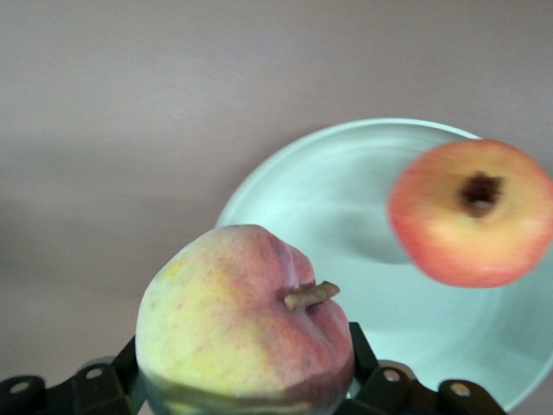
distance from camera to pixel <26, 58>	9.1 inches
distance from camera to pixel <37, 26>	8.9 inches
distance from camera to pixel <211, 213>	9.4 inches
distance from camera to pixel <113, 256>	10.1 inches
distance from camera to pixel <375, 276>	9.0 inches
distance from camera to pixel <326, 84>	8.3 inches
